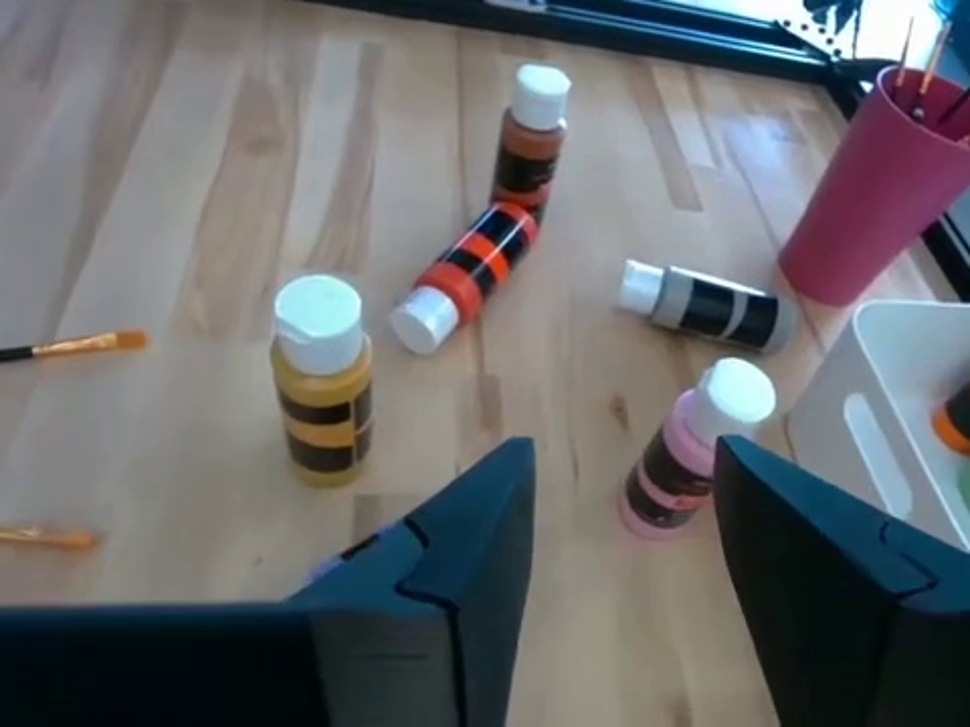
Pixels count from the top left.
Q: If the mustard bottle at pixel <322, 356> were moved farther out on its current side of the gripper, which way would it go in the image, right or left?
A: Left.
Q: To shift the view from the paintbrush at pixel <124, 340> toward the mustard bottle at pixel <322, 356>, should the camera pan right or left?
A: Right.
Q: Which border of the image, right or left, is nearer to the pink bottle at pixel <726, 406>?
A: Right.
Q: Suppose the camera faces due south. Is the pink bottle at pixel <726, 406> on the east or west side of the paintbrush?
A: West.
